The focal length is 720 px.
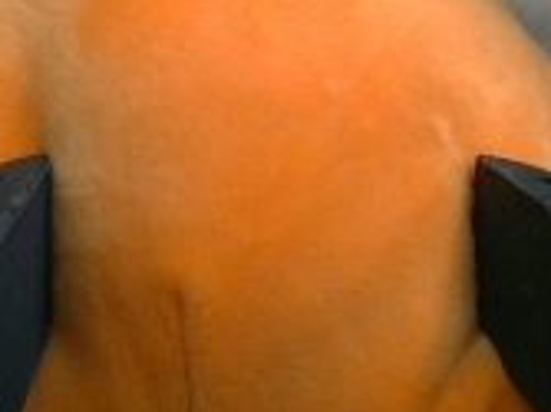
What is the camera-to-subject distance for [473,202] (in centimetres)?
9.9

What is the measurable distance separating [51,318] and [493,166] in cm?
6.0

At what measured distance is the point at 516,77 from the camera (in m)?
0.10

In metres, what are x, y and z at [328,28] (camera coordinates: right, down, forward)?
(0.007, -0.023, 0.093)

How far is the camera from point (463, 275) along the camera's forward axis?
0.10 metres

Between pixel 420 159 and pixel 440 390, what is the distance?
0.095 ft

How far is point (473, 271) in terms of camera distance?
0.322 ft

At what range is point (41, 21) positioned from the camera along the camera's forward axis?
0.303ft

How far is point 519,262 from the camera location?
9.0 cm

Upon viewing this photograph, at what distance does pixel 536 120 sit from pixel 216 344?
5.6 cm

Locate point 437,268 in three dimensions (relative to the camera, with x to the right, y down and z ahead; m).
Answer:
(0.020, 0.008, 0.095)

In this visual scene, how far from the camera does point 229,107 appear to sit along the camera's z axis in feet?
0.29

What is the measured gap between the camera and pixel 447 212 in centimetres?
9.7

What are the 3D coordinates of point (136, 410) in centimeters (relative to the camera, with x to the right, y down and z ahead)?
(-1.7, 2.5, 8.8)

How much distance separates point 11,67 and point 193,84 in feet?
0.09

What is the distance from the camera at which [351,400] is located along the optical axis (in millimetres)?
90
